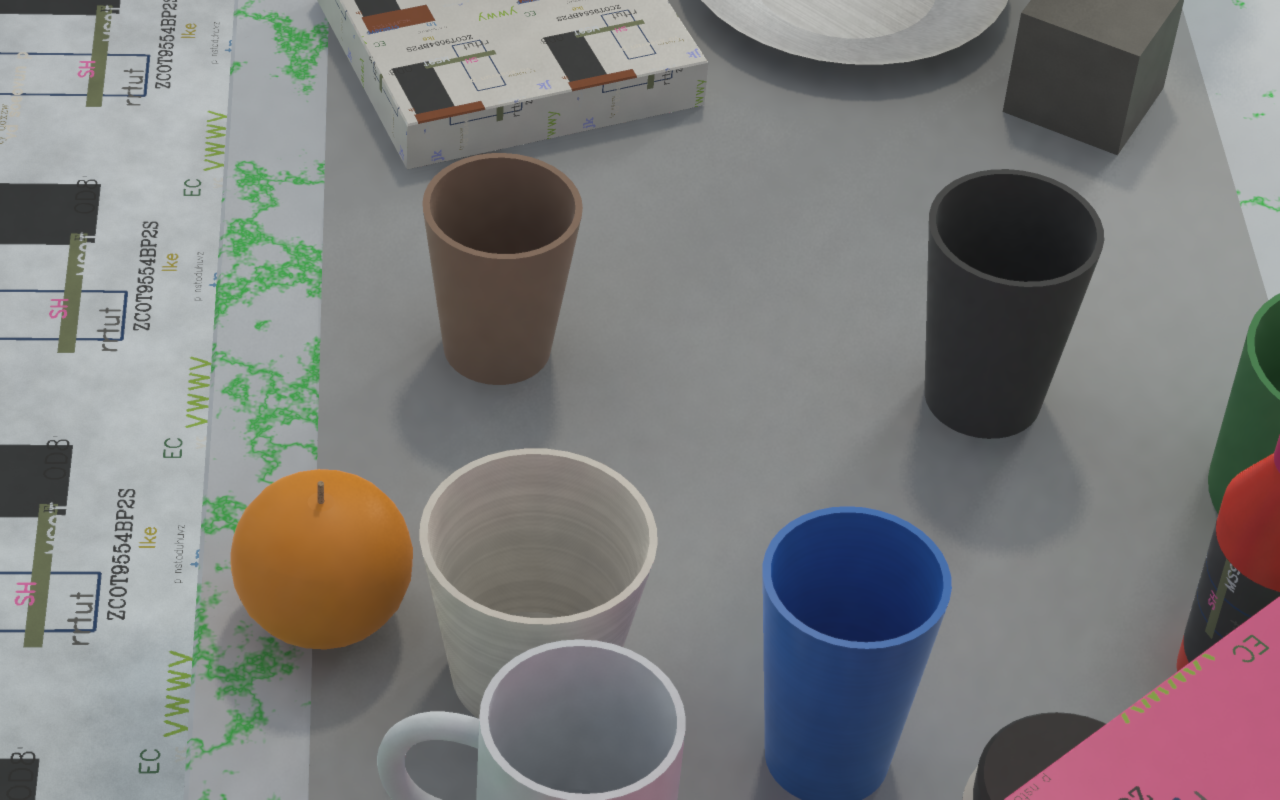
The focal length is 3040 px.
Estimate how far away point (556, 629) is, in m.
1.101
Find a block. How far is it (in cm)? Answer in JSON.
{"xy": [1091, 66], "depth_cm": 140.5}
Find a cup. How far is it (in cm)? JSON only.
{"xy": [840, 683], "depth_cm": 108.5}
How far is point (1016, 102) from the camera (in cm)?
144.0
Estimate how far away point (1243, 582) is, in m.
1.137
